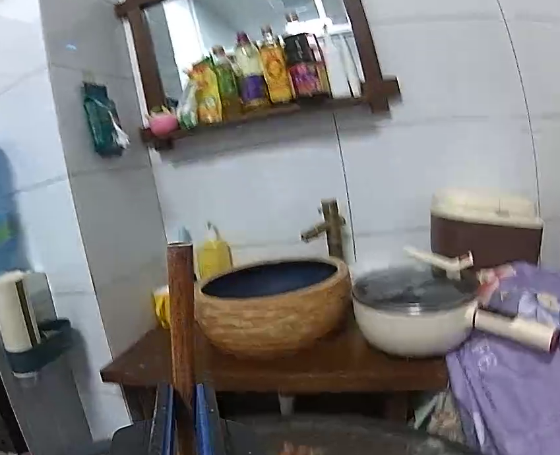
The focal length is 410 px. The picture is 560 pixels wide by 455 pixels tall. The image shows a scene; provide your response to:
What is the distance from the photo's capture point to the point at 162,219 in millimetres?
1293

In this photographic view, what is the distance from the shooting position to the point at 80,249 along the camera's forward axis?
908mm

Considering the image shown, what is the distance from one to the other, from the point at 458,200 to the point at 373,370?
1.471 ft

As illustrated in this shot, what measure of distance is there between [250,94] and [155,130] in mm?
302

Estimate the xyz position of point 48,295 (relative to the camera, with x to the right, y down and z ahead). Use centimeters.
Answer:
(-61.5, 17.4, 95.1)

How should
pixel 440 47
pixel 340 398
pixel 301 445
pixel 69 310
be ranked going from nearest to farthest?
pixel 301 445 < pixel 340 398 < pixel 69 310 < pixel 440 47

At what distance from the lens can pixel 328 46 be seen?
102.2cm

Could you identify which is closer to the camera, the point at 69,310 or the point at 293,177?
the point at 69,310

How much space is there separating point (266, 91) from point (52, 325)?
84.9 cm

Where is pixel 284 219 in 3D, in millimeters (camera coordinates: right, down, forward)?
(14, -25, 1210)

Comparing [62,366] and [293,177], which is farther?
[293,177]

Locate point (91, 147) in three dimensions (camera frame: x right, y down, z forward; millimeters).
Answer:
(-485, -226, 981)

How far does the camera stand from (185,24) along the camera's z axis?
1174 mm

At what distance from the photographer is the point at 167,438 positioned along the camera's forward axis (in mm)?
81

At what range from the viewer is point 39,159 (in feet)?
2.93

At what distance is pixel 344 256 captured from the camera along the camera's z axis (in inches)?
46.30

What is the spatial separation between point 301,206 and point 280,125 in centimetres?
24.4

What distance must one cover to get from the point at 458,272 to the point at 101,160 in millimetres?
926

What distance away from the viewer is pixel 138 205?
1167mm

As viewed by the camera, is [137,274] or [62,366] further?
[137,274]

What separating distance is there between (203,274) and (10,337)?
0.60 m

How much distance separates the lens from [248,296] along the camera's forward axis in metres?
1.07

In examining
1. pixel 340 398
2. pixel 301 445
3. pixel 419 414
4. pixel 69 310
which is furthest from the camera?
pixel 69 310
